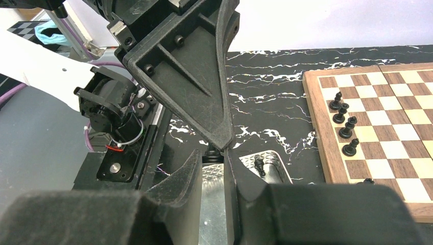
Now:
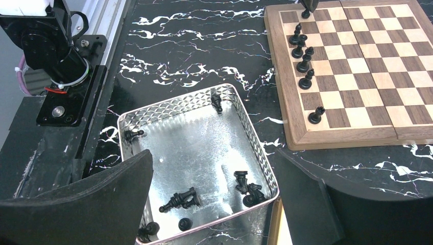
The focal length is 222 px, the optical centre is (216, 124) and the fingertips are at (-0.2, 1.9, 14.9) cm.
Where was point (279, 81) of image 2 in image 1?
[321, 145]
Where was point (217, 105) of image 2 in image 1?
[260, 169]
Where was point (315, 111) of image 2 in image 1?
[363, 181]
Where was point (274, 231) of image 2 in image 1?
out of view
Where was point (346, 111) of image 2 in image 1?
[398, 182]
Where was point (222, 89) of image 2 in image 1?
[265, 154]
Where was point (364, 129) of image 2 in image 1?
[421, 204]
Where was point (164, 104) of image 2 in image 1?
[211, 168]
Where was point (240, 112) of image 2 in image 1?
[283, 177]
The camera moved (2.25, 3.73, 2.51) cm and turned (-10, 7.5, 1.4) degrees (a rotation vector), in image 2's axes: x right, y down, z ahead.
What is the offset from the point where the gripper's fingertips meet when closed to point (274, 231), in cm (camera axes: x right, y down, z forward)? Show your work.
Match in image 1: out of view, so can't triangulate
Depth by eye ~ 23.9 cm
Right of the camera = (x - centre x) * depth / focal length = (274 - 216) * 23.9 / 222 = 6.2 cm
Down from the camera = (y - centre y) * depth / focal length = (231 - 124) * 23.9 / 222 = 11.5 cm
Offset = (right, down, depth) - fingertips = (6.2, 11.5, 23.9) - (-0.2, 1.9, 14.9) = (6.4, 9.6, 9.0) cm
Between the fingers? no
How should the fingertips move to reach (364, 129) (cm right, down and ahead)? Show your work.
Match in image 1: (421, 204)
Lens distortion: small
With the camera's turn undone = (421, 204) rotated by (10, -7.5, -1.4) degrees = (367, 153)
Disparity in y = 153 - 129 = 24 px
Pixels from centre = 153 - 124 = 29 px
Depth = (focal length * move down - pixels from centre * move ahead) / disparity = (222 * 3.73 - 29 * 2.51) / 24 = (828.06 - 72.79) / 24 = 755.27 / 24 = 31.5 cm
Right of the camera ~ 21.2 cm
Down from the camera ~ 0.7 cm
Offset = (right, down, depth) - fingertips = (21.2, 0.7, 31.5) - (-0.2, 1.9, 14.9) = (21.4, -1.2, 16.6) cm
Between the fingers? no
